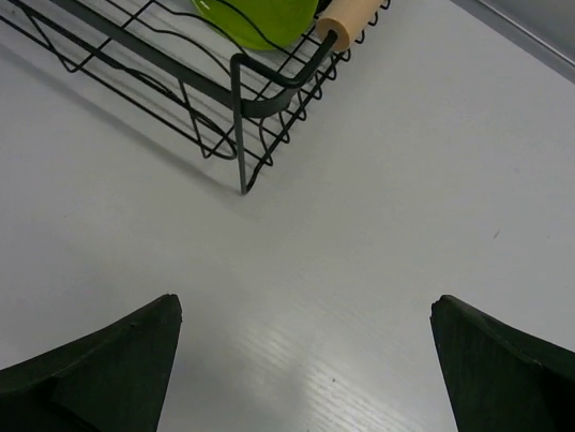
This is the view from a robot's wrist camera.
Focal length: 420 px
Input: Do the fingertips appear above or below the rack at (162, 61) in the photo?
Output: below
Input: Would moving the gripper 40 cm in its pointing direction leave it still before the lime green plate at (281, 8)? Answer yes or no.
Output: no
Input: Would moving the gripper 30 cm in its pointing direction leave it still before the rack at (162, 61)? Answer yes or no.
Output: no
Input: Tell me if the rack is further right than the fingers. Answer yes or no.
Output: no
